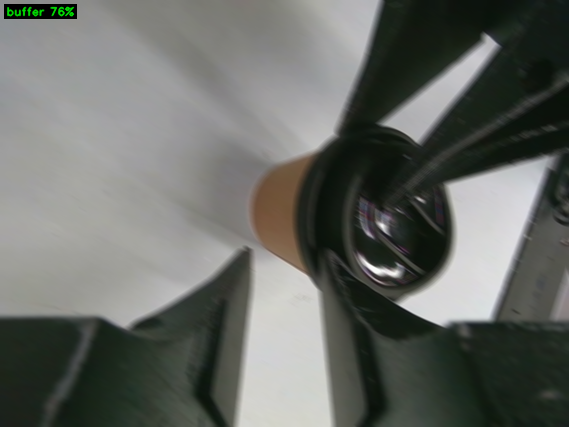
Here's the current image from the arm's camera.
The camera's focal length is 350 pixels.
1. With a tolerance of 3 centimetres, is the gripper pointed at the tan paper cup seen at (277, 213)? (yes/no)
yes
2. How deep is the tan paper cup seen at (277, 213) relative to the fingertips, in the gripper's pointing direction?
4.0 centimetres
